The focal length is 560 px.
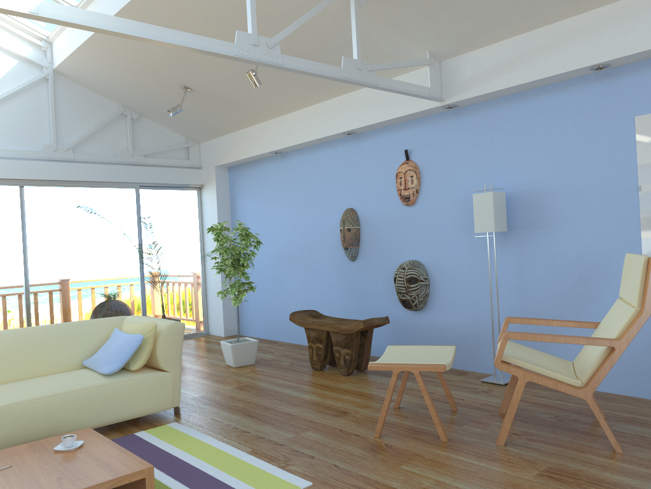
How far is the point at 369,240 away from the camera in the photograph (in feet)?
18.2

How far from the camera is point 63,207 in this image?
20.9 feet

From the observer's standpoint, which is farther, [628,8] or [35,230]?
[35,230]

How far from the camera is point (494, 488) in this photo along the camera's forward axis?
2.53 meters

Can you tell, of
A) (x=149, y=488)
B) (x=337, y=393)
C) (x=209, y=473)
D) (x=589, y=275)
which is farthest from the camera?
(x=337, y=393)

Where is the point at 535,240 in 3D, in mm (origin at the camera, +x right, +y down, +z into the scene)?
(1579, -31, 4238)

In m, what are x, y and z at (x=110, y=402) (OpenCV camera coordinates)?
(-1.35, 0.99, 3.54)

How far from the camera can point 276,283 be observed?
671 centimetres

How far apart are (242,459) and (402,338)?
257cm

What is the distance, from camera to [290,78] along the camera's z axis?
5365 mm

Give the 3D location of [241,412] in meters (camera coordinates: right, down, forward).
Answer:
(-0.58, 1.16, 3.89)

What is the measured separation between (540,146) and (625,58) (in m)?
0.81

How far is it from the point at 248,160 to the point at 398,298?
112 inches

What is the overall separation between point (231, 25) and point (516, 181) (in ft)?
8.75

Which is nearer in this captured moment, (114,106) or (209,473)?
(209,473)

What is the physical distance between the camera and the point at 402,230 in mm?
5212

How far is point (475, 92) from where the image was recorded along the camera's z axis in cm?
434

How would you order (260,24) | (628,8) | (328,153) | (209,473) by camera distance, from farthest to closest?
(328,153)
(260,24)
(628,8)
(209,473)

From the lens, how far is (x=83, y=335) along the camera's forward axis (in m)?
4.12

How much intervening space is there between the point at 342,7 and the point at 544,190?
2.02 m

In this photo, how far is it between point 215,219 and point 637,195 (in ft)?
16.5

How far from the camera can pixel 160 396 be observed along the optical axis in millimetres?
3767

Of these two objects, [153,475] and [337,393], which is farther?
[337,393]
